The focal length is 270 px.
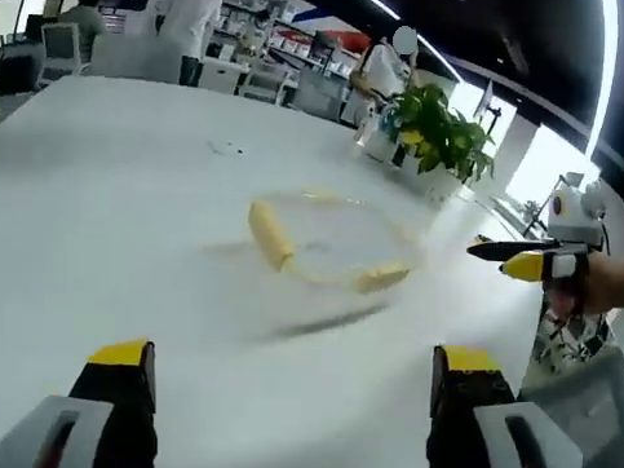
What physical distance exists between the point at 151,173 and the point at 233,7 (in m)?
5.668

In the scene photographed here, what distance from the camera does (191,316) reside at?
0.642 feet

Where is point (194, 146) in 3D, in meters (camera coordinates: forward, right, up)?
(0.443, -0.211, 0.156)

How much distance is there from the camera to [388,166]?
93.5 cm

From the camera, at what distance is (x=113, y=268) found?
189mm

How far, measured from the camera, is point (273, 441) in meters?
0.141

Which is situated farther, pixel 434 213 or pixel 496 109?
pixel 496 109

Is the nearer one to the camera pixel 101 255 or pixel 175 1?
pixel 101 255

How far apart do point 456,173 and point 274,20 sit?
18.090ft

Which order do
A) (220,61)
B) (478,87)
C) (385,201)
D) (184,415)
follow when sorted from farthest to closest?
(478,87) > (220,61) > (385,201) > (184,415)

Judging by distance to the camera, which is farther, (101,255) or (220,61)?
(220,61)

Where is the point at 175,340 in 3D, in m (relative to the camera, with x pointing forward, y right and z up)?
(0.172, -0.099, -0.079)

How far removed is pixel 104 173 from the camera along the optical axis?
0.901 ft

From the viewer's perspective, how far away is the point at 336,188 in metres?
0.548

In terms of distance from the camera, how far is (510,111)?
4.177 metres

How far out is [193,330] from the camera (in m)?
0.186

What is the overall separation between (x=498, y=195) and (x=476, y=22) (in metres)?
3.340

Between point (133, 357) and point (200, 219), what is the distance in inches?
9.30

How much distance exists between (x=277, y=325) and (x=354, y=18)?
597.5 cm

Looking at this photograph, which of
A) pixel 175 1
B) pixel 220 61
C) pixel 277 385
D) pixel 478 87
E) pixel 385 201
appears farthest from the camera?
pixel 478 87

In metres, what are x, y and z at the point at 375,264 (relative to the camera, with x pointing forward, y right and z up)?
(0.228, 0.054, -0.026)

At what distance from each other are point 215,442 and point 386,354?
0.588 feet

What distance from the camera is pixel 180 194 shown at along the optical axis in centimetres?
31.3
